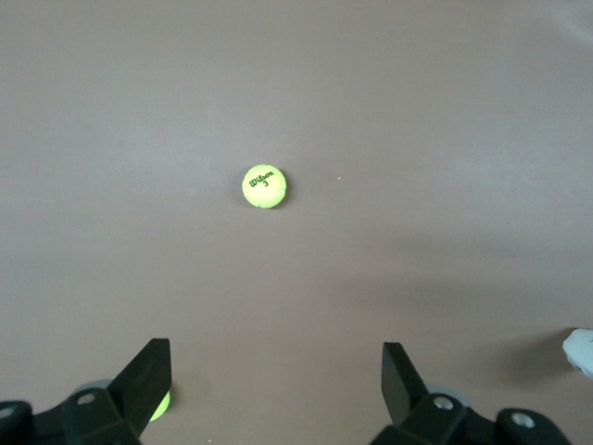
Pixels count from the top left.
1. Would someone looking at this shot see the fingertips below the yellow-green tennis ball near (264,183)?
yes
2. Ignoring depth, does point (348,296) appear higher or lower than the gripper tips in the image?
higher
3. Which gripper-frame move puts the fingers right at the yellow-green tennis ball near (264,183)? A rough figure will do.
4 centimetres left; 9 centimetres up; 39 centimetres forward
